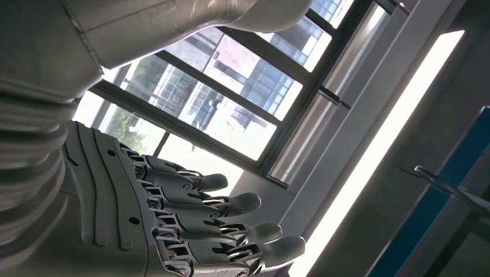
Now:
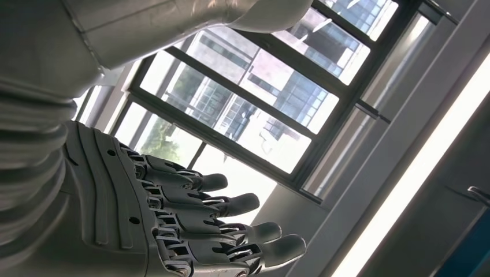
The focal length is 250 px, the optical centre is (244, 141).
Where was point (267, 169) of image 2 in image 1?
[234, 157]
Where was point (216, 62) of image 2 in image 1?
[180, 48]
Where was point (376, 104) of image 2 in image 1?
[338, 90]
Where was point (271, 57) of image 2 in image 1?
[236, 44]
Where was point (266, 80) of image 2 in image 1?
[232, 67]
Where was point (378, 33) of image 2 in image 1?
[339, 21]
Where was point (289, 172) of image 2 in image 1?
[256, 159]
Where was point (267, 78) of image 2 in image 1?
[233, 65]
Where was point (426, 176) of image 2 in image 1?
[382, 158]
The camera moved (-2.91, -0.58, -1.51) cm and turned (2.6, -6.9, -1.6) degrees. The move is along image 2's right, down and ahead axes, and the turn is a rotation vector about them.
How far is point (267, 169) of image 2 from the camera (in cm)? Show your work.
Match in image 1: (234, 157)
Lens distortion: small
With the camera's turn undone = (234, 157) rotated by (-2.6, 6.9, 1.6) degrees = (264, 169)
Parallax in x = 264 - 267 = -3 px, too small to triangulate
Depth by eye ~ 256.3 cm
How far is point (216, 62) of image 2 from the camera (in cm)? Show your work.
Match in image 1: (180, 48)
Lens distortion: small
With the camera's turn undone = (180, 48) rotated by (-2.6, 6.9, 1.6) degrees = (214, 61)
Parallax in x = 214 - 216 = -2 px, too small to triangulate
Depth by eye ~ 249.0 cm
